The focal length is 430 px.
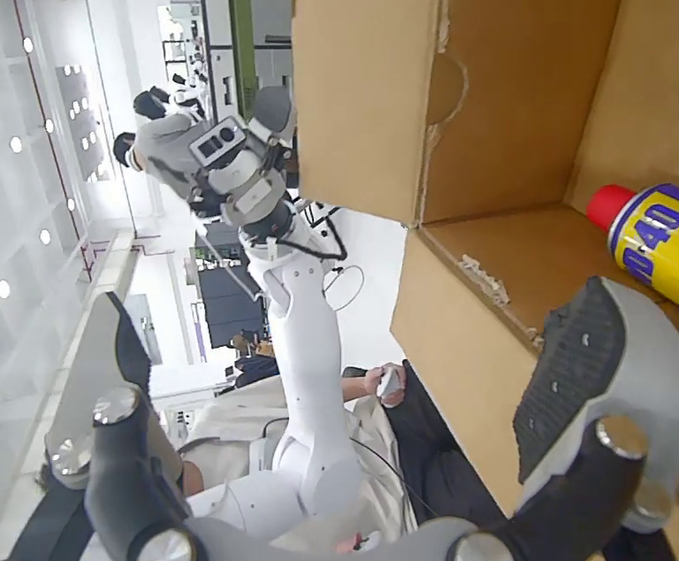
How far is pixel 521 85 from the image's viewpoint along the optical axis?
0.317 meters

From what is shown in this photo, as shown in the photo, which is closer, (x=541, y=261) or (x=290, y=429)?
(x=541, y=261)

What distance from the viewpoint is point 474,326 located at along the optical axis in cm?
29.1

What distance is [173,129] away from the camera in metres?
0.446

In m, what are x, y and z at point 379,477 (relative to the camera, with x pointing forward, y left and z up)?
(0.977, -0.087, -0.457)

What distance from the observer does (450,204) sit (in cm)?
36.5

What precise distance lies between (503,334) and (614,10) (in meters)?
0.264

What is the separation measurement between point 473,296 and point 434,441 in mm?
786

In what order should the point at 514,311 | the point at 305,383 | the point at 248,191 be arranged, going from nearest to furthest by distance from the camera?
the point at 514,311, the point at 248,191, the point at 305,383

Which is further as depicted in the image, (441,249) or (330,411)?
(330,411)

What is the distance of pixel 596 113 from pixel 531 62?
83 mm

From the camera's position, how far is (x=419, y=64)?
0.292 m

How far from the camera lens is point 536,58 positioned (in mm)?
307

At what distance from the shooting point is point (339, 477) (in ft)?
1.939

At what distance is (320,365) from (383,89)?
35.6cm

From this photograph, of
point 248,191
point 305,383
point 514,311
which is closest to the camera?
point 514,311

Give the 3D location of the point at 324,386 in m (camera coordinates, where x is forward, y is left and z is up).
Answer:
(0.569, 0.024, -0.142)

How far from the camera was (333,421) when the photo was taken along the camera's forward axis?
58.5 cm

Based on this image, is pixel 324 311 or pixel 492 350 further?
pixel 324 311

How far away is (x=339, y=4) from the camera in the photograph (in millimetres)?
302

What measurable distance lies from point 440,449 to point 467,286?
2.593 feet

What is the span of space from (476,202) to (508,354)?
6.34 inches

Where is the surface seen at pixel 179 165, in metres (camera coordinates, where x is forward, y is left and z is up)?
(0.432, 0.166, 0.117)
